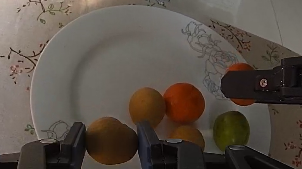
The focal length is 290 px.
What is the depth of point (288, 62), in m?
0.116
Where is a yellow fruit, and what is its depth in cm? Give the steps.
Position in the image: (146, 106)
Endpoints: (128, 103), (165, 110)
Size in pixels = sqrt((165 - 128)**2 + (110 - 103)**2) = 38 px
True size ~ 2.8 cm
Depth = focal length * true size / size in pixels = 290 * 2.8 / 38 = 21.4 cm
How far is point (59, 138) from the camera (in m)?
0.189
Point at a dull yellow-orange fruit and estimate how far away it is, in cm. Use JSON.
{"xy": [111, 141], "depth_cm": 13.4}
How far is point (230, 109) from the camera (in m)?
0.239
